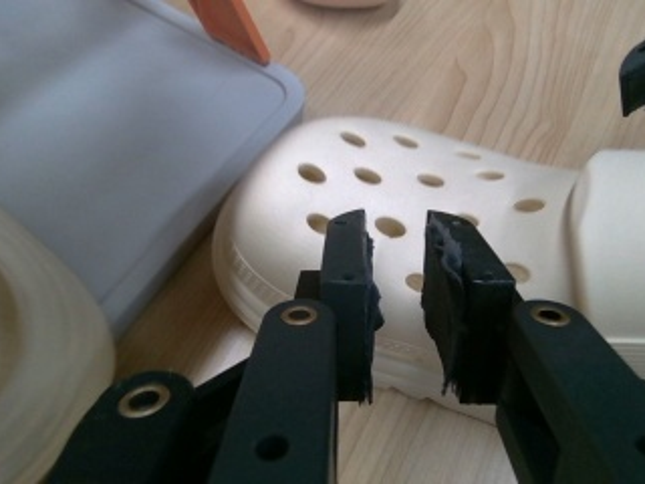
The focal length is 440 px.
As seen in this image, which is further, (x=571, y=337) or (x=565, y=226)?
(x=565, y=226)

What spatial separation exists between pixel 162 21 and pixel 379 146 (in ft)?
0.54

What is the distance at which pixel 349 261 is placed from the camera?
8.4 centimetres

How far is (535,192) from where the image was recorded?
0.13m

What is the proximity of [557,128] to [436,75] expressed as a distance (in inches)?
3.28

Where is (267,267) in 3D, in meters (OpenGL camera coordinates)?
(-0.016, -0.008, -0.133)

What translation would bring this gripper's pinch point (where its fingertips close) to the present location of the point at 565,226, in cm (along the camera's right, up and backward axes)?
(4.7, 0.6, -0.2)

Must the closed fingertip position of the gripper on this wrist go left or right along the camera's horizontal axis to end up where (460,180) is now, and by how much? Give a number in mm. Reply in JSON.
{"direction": "right", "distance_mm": 30}

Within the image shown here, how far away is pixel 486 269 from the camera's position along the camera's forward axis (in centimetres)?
7.8

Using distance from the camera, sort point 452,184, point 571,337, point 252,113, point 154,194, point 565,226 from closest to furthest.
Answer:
point 571,337
point 565,226
point 452,184
point 154,194
point 252,113

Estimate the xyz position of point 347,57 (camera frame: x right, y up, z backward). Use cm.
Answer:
(1.6, 11.4, -26.9)

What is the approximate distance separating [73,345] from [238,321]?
0.232 ft

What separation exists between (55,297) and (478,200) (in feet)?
0.43

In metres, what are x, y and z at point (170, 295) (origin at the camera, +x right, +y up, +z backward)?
(-0.064, -0.023, -0.191)

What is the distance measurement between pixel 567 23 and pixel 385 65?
0.536 ft

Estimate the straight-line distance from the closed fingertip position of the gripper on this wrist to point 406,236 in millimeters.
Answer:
20

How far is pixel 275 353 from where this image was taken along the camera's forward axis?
65mm

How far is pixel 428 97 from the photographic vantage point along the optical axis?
10.36 inches

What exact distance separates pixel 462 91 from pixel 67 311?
0.24 metres

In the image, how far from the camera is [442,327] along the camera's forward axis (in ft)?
0.28

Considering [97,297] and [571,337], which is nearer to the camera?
[571,337]

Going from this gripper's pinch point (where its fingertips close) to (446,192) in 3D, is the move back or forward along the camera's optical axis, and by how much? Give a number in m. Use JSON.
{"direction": "forward", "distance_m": 0.032}

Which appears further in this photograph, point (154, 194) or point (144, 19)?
point (144, 19)

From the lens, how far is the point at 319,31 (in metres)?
0.28

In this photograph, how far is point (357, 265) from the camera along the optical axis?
0.08 meters

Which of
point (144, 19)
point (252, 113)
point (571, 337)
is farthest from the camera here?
point (144, 19)

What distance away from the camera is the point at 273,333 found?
0.227 feet
